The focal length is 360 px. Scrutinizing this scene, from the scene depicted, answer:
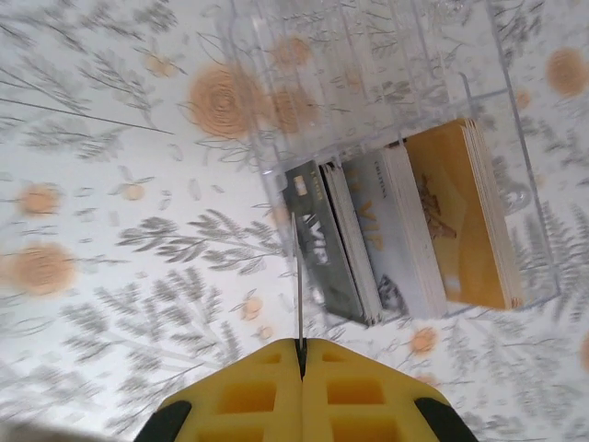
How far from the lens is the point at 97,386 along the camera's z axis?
0.671 feet

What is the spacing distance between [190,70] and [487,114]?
0.722 feet

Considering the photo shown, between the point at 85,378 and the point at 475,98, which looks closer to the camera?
the point at 85,378

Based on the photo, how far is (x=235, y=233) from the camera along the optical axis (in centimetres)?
22.6

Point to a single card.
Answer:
[299, 276]

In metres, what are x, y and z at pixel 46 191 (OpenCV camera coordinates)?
(-0.139, -0.016, 0.198)

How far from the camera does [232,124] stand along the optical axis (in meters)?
0.225

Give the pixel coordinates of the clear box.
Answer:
[368,83]

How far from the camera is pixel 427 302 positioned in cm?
17.3

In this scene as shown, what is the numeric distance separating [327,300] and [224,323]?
6.6 cm

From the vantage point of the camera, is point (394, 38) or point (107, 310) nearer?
point (107, 310)

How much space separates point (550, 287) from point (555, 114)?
0.143m

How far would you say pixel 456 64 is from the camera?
10.59 inches

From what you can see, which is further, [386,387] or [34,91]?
[34,91]

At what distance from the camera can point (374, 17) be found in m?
0.251

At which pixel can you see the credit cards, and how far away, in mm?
(443, 221), 175 mm

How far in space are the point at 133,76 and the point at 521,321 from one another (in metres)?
0.331

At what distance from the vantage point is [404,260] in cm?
17.6

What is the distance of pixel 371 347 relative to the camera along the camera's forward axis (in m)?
0.250

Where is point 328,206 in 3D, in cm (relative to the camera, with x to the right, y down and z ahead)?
(1.6, -0.7, 18.4)
